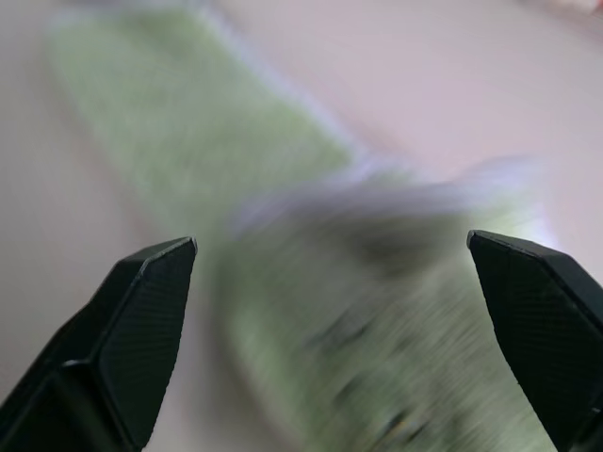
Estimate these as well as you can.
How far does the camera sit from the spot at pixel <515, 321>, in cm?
8.0
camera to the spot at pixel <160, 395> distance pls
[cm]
7.5
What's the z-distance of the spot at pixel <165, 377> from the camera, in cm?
7.7
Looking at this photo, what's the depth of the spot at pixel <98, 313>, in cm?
6.2
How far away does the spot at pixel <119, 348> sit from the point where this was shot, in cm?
6.1
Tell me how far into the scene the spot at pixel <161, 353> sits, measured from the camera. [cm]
7.6
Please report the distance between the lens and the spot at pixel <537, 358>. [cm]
7.2
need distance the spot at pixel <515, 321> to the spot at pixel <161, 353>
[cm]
7.5
